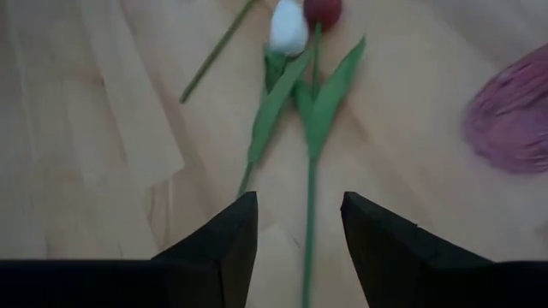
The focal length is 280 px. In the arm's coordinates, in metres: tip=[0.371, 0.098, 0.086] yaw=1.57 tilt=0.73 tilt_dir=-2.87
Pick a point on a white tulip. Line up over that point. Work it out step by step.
White tulip: pixel (287, 27)
Spot straight below the gripper: (323, 225)
Offset right in the picture ≈ -0.018 m
Offset up in the picture ≈ 0.156 m
Picture right, in the arm's axes = (cos(yaw), sin(yaw)) = (cos(1.57), sin(1.57)) = (0.001, 1.000)
Picture up, in the arm's axes = (-sin(yaw), cos(yaw)) = (-1.000, 0.001)
Move = offset right · picture right + offset up · picture up = -0.018 · (0.001, 1.000) + 0.156 · (-1.000, 0.001) = (-0.156, -0.018) m
Goal = tip + move = (0.371, 0.098) + (-0.156, -0.018) = (0.215, 0.080) m
Length of the move = √((-0.156)² + (-0.018)²) = 0.157 m
Already lined up (within 0.02 m)? 0.157 ≥ 0.02, so no
